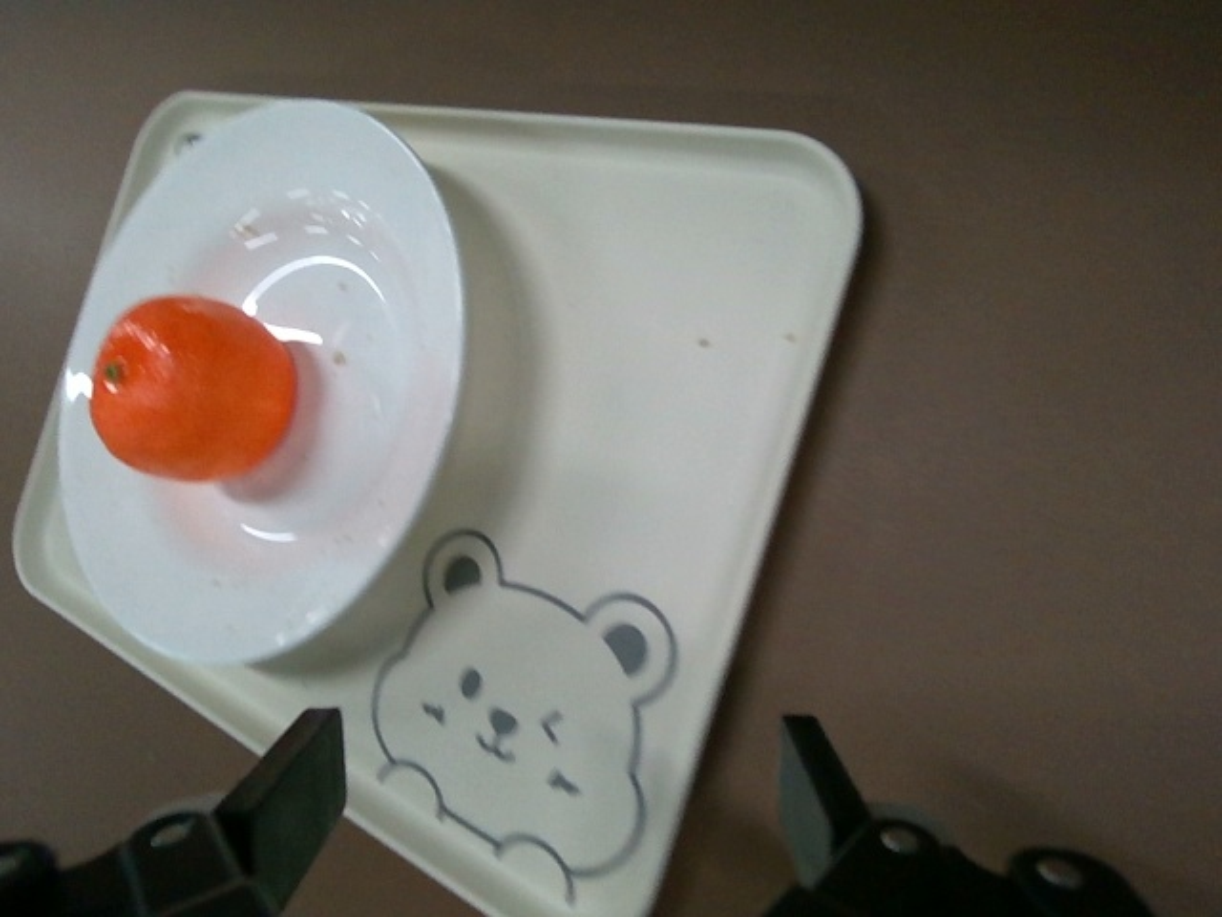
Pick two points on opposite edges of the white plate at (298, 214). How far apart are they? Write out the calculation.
Physical span ≈ 23.8 cm
Endpoints: (175, 657), (349, 106)
Apparent span = √((349 - 175)² + (657 - 106)²) = 578 px
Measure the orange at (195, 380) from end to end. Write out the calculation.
Physical span ≈ 7.1 cm
Endpoints: (176, 479), (211, 301)
Apparent span = √((211 - 176)² + (479 - 301)²) = 181 px
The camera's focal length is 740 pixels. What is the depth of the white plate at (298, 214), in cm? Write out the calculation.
Distance = focal length × physical span / apparent span = 740 × 23.8 / 578 = 30.5 cm
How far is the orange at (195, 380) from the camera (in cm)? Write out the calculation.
Distance = focal length × physical span / apparent span = 740 × 7.1 / 181 = 29.0 cm
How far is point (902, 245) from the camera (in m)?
0.22
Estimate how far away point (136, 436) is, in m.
0.28
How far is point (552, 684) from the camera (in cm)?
24.7
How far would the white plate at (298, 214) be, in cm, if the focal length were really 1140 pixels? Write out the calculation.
Distance = focal length × physical span / apparent span = 1140 × 23.8 / 578 = 46.9 cm
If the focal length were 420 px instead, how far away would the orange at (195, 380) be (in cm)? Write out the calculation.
Distance = focal length × physical span / apparent span = 420 × 7.1 / 181 = 16.5 cm
